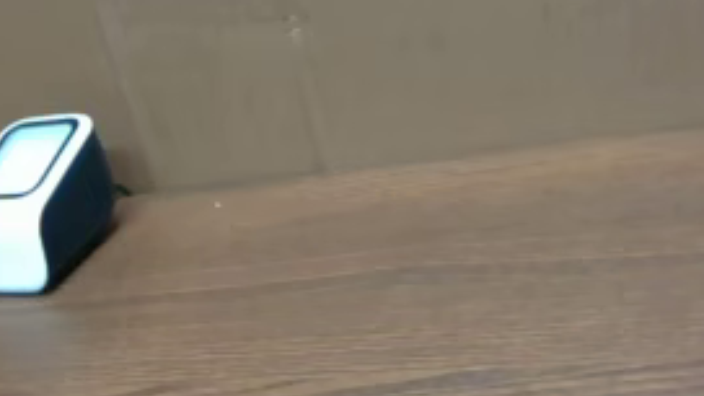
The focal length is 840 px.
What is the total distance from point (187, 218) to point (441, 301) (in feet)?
0.797

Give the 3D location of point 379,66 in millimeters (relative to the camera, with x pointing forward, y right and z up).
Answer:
(614, 18, 96)

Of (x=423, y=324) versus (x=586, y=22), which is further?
(x=586, y=22)

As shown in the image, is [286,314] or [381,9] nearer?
[286,314]

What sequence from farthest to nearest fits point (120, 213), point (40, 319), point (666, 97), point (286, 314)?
point (120, 213), point (666, 97), point (40, 319), point (286, 314)

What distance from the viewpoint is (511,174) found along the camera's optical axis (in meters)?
0.589

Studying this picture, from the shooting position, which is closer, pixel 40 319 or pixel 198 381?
pixel 198 381

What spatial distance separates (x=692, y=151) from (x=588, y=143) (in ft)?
0.226

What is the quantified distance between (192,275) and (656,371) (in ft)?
0.956

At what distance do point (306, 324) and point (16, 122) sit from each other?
0.313 m

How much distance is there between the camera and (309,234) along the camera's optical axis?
1.861 feet

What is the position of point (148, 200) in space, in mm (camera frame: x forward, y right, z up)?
(679, -167, -2)

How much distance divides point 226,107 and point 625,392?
0.385m

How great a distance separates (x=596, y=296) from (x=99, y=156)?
36.5cm

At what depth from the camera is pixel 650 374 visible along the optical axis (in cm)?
38.0

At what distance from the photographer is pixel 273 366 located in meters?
0.439

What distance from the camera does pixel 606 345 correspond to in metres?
0.405

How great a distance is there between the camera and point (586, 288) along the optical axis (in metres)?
0.449

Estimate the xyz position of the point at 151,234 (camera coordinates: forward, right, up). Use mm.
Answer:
(619, -151, -27)

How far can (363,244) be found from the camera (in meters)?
0.541

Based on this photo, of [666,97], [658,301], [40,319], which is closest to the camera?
[658,301]

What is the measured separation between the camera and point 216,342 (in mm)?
469

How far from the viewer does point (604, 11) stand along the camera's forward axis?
1.876 ft
